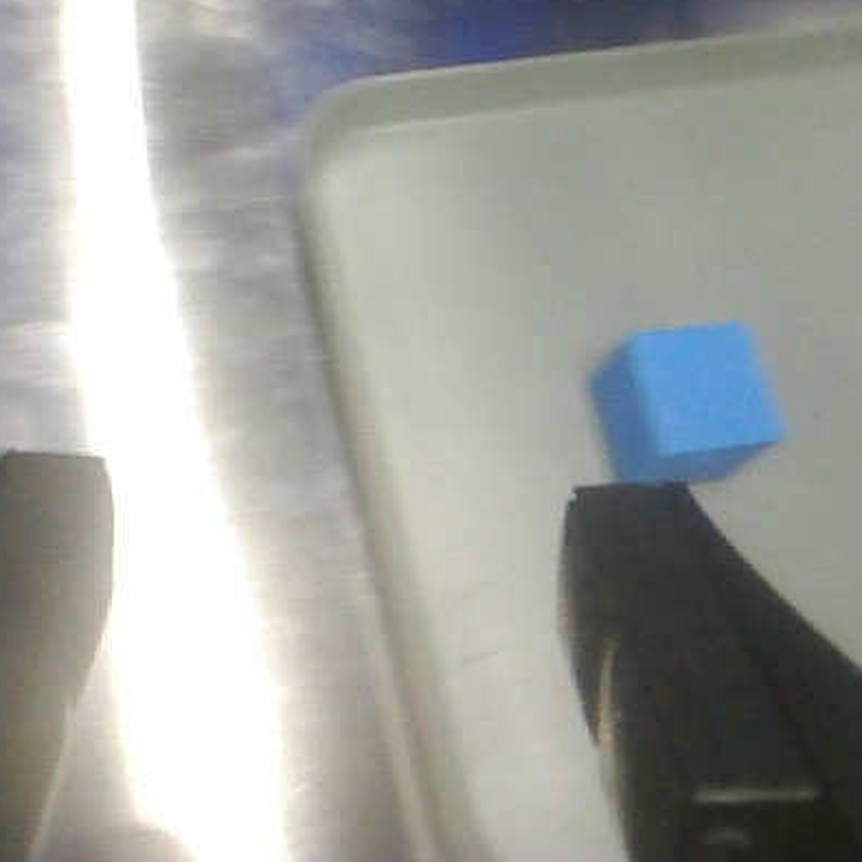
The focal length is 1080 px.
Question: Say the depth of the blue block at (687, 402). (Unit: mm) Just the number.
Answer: 286

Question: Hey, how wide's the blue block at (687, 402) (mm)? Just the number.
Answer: 46

